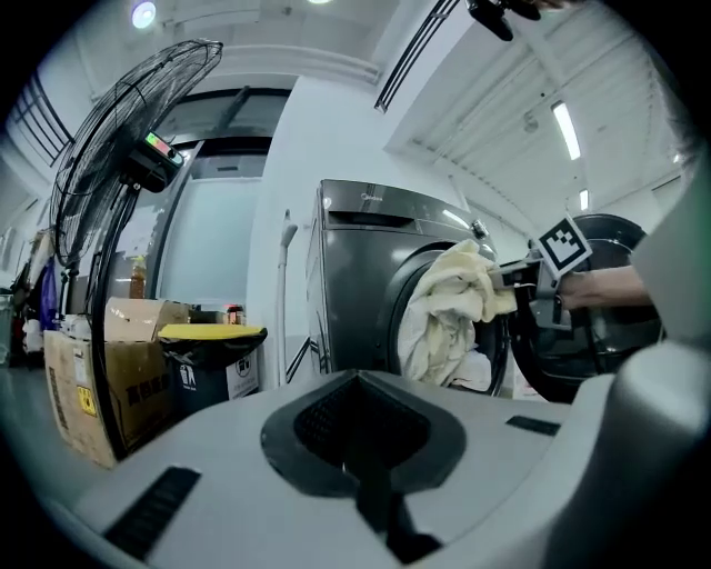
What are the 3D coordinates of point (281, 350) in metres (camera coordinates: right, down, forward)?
(-0.202, 0.180, 0.438)

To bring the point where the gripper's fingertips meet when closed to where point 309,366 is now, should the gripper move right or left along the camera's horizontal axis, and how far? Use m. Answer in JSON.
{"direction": "left", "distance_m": 0.216}

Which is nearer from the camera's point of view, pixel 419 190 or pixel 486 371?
pixel 486 371

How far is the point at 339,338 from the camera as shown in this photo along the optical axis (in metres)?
0.258

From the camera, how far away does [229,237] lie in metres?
1.218

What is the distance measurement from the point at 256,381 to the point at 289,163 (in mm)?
1559

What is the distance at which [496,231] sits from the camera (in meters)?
2.544

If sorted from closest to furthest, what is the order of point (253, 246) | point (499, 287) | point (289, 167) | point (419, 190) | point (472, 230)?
point (499, 287)
point (472, 230)
point (253, 246)
point (289, 167)
point (419, 190)

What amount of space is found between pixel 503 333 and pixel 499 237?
132.28 inches

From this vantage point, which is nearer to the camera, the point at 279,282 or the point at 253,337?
the point at 279,282

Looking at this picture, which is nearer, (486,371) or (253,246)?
(486,371)

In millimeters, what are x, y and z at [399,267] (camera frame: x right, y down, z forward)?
(87, -38, 309)

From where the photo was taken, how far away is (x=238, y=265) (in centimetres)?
120.5

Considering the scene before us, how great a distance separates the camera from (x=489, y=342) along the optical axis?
1.380ft

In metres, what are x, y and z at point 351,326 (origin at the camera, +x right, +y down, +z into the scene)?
(-0.002, 0.063, 0.266)

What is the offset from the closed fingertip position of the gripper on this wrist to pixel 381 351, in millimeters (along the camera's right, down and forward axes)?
(41, 59, 168)

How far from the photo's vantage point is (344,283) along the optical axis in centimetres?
27.4

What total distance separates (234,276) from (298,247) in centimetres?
62.8

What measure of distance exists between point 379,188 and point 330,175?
1199 millimetres

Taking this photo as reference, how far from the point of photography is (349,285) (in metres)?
0.276

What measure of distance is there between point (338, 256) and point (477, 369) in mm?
464

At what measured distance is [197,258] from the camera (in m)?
1.099

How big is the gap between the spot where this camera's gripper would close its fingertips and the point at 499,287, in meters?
0.257

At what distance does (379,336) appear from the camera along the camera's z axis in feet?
0.919

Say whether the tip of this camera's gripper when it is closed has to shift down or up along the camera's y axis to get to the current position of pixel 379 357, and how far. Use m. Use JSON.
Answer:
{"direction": "down", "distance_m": 0.068}

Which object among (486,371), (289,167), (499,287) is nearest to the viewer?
(499,287)

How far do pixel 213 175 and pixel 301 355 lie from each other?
5.258m
